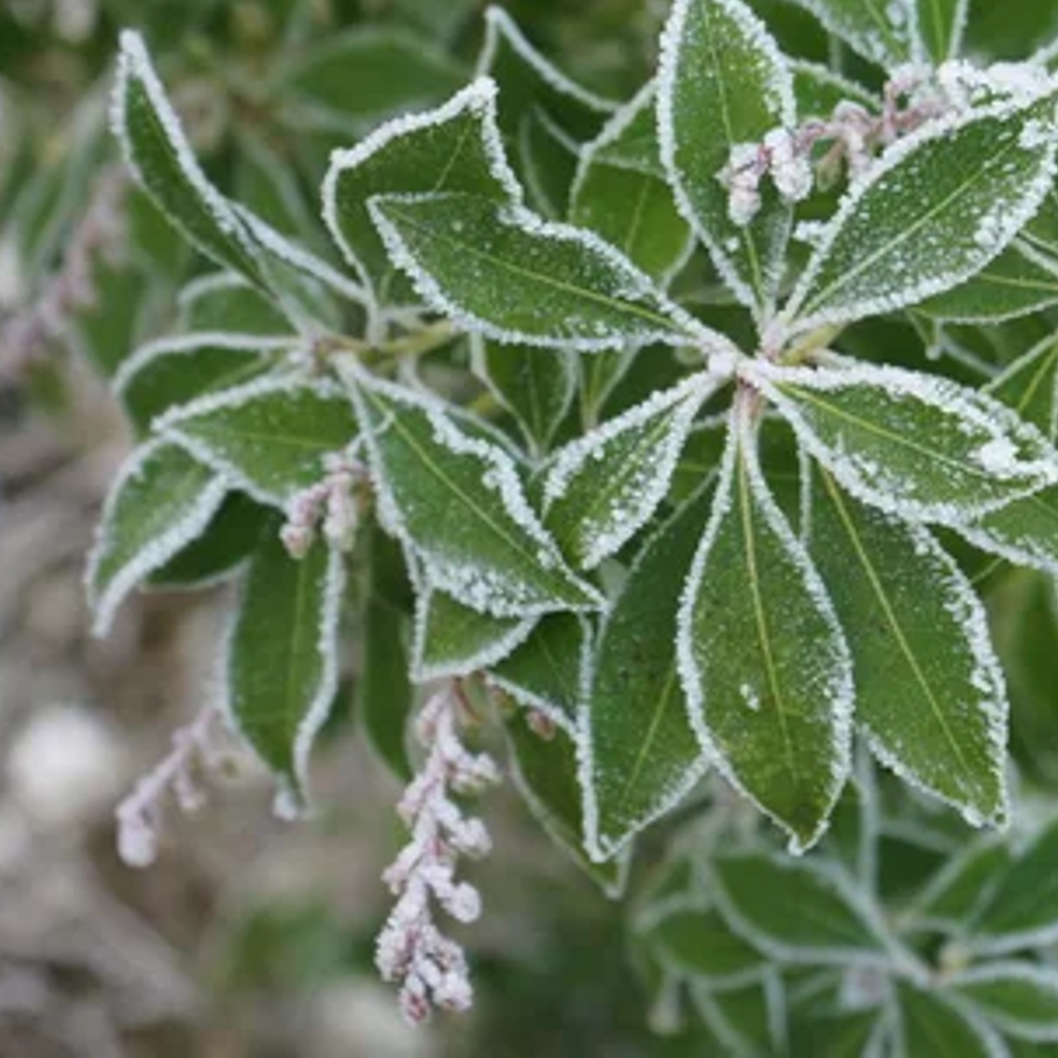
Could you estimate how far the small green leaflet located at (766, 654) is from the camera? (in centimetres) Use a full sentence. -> In camera coordinates, the small green leaflet located at (766, 654) has a depth of 40.7 centimetres.
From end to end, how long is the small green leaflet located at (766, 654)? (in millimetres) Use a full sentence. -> Measured along its longest side, the small green leaflet located at (766, 654) is about 56 millimetres.
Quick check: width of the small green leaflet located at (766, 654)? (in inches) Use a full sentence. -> A grasp on the small green leaflet located at (766, 654) requires a jaw opening of about 0.8 inches.
